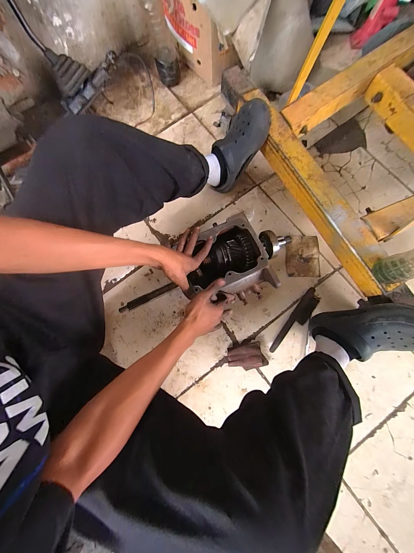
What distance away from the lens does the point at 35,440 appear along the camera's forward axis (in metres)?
0.23

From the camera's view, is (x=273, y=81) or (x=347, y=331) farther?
(x=273, y=81)

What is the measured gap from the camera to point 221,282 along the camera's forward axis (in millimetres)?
426

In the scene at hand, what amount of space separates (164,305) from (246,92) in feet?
2.33

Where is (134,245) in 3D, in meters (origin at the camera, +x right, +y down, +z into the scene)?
(-0.126, -0.054, 0.363)

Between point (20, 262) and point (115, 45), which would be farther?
point (115, 45)

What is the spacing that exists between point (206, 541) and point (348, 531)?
23.78 inches

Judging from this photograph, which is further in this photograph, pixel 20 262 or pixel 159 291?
pixel 159 291

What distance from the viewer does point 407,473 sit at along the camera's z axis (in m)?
0.57

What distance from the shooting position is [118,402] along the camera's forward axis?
0.31 m

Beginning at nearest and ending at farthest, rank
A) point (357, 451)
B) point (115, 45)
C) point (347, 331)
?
point (347, 331), point (357, 451), point (115, 45)

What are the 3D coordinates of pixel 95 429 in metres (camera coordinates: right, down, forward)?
(-0.148, 0.203, 0.279)

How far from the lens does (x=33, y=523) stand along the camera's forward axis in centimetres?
18.0

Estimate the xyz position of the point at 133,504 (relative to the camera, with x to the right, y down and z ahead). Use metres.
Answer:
(-0.090, 0.278, 0.256)

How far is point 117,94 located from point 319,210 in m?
0.91

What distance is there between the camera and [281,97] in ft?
2.55

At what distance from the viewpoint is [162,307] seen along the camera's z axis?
682 millimetres

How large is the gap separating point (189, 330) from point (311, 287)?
1.518ft

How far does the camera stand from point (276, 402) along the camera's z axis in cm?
39.5

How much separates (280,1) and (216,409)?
1240 millimetres

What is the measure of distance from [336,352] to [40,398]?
58.2 cm

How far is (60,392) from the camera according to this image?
12.17 inches

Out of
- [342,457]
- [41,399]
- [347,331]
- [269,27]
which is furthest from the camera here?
[269,27]
